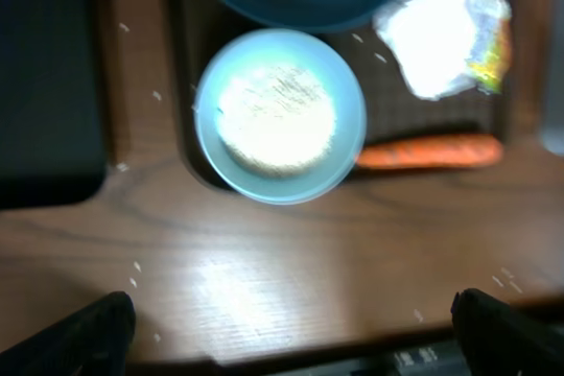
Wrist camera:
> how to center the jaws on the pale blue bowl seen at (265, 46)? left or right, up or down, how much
Left 2.1 centimetres, then up 5.7 centimetres.
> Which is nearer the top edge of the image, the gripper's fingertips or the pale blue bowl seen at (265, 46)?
The pale blue bowl seen at (265, 46).
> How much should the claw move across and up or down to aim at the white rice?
Left 1.4 centimetres, then up 0.2 centimetres.
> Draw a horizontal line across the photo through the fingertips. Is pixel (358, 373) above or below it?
Below.
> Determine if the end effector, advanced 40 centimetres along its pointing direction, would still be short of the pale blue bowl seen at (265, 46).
Nope.
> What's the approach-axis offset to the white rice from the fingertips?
20.1 centimetres.
